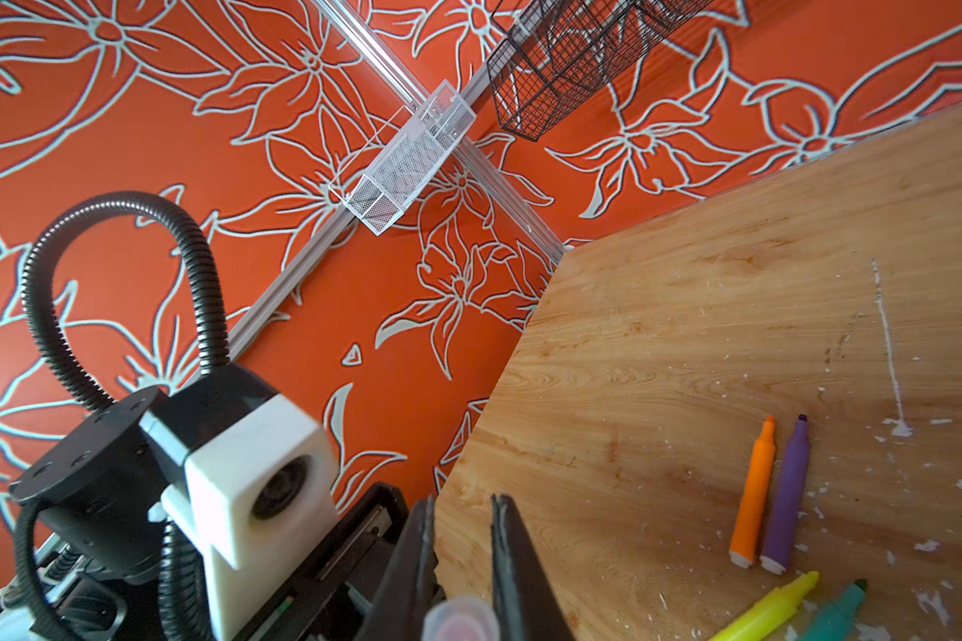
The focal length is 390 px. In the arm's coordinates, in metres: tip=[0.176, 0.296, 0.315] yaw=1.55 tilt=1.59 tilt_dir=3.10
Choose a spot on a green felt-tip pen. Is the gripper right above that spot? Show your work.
Green felt-tip pen: pixel (831, 628)
Going straight down, the gripper lands: below the image
Error right in the image ≈ 0.015 m
Error up in the image ≈ 0.076 m
Image right, in the arm's axes = (cos(yaw), sin(yaw)) = (cos(1.55), sin(1.55)) = (0.021, 1.000)
Image up, in the arm's axes = (-sin(yaw), cos(yaw)) = (-1.000, 0.021)
Move = error right · image right + error up · image up = 0.015 · (0.021, 1.000) + 0.076 · (-1.000, 0.021) = (-0.076, 0.017) m
Target = tip + move = (0.176, 0.296) + (-0.076, 0.017) = (0.100, 0.313) m
Distance to move = √((-0.076)² + 0.017²) = 0.078 m
Lined up (within 0.02 m)? 0.078 ≥ 0.02, so no
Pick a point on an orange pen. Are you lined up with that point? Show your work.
Orange pen: pixel (747, 527)
Going straight down, the gripper lands: below the image
Error right in the image ≈ 0.007 m
Error up in the image ≈ 0.143 m
Image right, in the arm's axes = (cos(yaw), sin(yaw)) = (cos(1.55), sin(1.55)) = (0.021, 1.000)
Image up, in the arm's axes = (-sin(yaw), cos(yaw)) = (-1.000, 0.021)
Move = error right · image right + error up · image up = 0.007 · (0.021, 1.000) + 0.143 · (-1.000, 0.021) = (-0.143, 0.010) m
Target = tip + move = (0.176, 0.296) + (-0.143, 0.010) = (0.033, 0.306) m
Distance to move = √((-0.143)² + 0.010²) = 0.143 m
Lined up (within 0.02 m)? 0.143 ≥ 0.02, so no
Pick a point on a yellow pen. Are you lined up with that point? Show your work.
Yellow pen: pixel (778, 606)
Going straight down, the gripper lands: below the image
Error right in the image ≈ -0.005 m
Error up in the image ≈ 0.095 m
Image right, in the arm's axes = (cos(yaw), sin(yaw)) = (cos(1.55), sin(1.55)) = (0.021, 1.000)
Image up, in the arm's axes = (-sin(yaw), cos(yaw)) = (-1.000, 0.021)
Move = error right · image right + error up · image up = -0.005 · (0.021, 1.000) + 0.095 · (-1.000, 0.021) = (-0.095, -0.003) m
Target = tip + move = (0.176, 0.296) + (-0.095, -0.003) = (0.081, 0.293) m
Distance to move = √((-0.095)² + (-0.003)²) = 0.095 m
Lined up (within 0.02 m)? 0.095 ≥ 0.02, so no
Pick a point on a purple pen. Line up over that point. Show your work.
Purple pen: pixel (797, 453)
Going straight down, the gripper lands: below the image
Error right in the image ≈ 0.070 m
Error up in the image ≈ 0.174 m
Image right, in the arm's axes = (cos(yaw), sin(yaw)) = (cos(1.55), sin(1.55)) = (0.021, 1.000)
Image up, in the arm's axes = (-sin(yaw), cos(yaw)) = (-1.000, 0.021)
Move = error right · image right + error up · image up = 0.070 · (0.021, 1.000) + 0.174 · (-1.000, 0.021) = (-0.173, 0.074) m
Target = tip + move = (0.176, 0.296) + (-0.173, 0.074) = (0.003, 0.370) m
Distance to move = √((-0.173)² + 0.074²) = 0.188 m
Lined up to begin with (within 0.02 m)? 0.188 ≥ 0.02, so no
